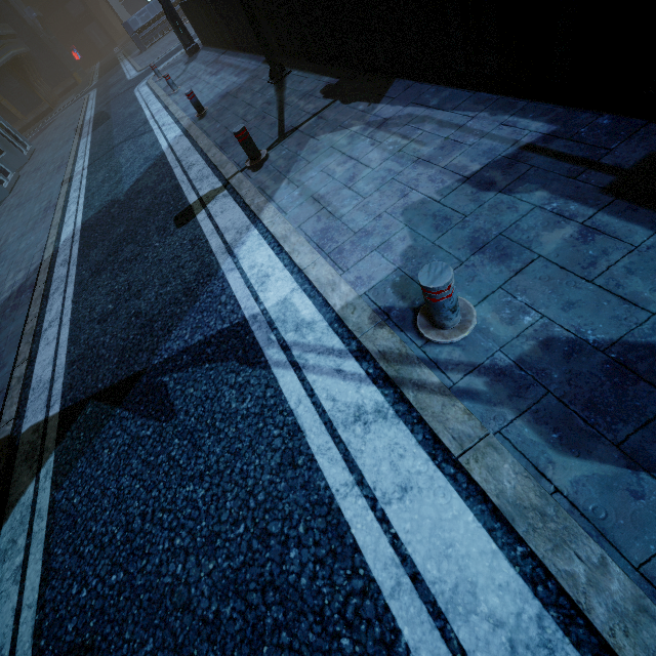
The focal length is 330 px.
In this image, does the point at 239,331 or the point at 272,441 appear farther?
the point at 239,331

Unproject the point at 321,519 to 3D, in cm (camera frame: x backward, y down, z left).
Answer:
(-228, 133, 5)

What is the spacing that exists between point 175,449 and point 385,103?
5660 millimetres

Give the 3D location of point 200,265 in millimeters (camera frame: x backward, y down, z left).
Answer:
(-4812, -910, 1872)

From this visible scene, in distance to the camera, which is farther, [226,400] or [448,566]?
[226,400]

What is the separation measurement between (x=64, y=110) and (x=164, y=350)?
1502 inches

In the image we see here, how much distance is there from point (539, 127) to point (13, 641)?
22.5 feet

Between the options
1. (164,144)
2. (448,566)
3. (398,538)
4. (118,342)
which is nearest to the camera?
(448,566)

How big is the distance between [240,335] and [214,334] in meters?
0.40

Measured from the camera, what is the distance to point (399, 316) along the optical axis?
2922 mm

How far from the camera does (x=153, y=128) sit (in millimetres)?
10859

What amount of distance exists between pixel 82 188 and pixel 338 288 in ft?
37.2

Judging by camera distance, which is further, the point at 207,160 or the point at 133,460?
the point at 207,160

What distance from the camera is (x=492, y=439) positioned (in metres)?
2.10

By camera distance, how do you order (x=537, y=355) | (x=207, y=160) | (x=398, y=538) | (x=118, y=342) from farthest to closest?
(x=207, y=160)
(x=118, y=342)
(x=537, y=355)
(x=398, y=538)

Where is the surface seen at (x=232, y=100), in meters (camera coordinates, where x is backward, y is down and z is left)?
(-8.80, -6.09, 2.57)

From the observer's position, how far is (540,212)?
9.52 feet

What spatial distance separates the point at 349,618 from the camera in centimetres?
193

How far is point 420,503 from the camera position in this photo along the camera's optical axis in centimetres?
209

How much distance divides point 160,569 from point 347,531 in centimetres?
159

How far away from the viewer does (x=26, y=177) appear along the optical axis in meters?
16.2

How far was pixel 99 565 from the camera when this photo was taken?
2801mm

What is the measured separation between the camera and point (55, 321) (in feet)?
19.1
